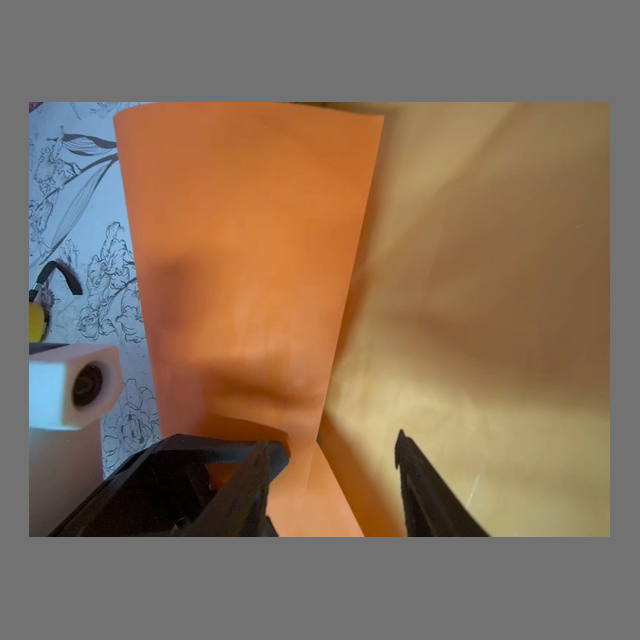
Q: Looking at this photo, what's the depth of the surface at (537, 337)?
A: 12.4 centimetres from the camera.
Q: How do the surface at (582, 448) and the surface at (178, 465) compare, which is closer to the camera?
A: The surface at (582, 448).
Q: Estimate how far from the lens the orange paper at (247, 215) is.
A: Roughly 15.2 centimetres.
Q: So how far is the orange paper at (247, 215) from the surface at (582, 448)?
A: Close to 21.5 centimetres.
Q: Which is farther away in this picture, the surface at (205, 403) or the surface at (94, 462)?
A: The surface at (205, 403) is farther.
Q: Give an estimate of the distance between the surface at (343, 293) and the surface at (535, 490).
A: About 14.3 centimetres apart.
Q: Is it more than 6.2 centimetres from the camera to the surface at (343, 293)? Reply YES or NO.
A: YES
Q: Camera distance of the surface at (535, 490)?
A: That's 12.4 centimetres.
